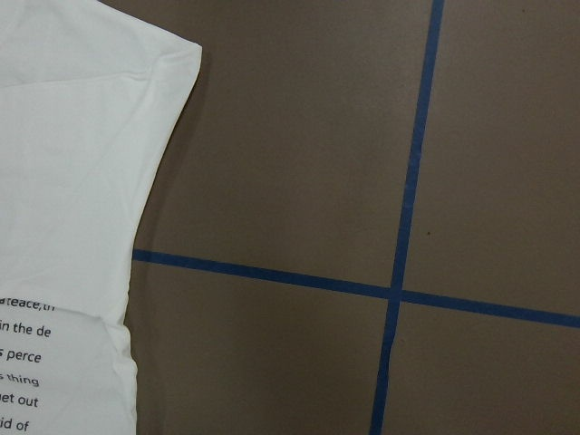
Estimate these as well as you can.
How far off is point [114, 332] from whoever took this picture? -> about 36.6 centimeters
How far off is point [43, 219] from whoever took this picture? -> about 38.2 centimeters
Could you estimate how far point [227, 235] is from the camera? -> about 37.5 centimeters
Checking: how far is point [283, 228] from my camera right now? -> about 37.3 centimeters
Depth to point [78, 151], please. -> about 38.4 centimeters
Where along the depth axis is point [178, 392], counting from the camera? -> about 37.0 centimeters
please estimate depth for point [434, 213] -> about 36.7 centimeters
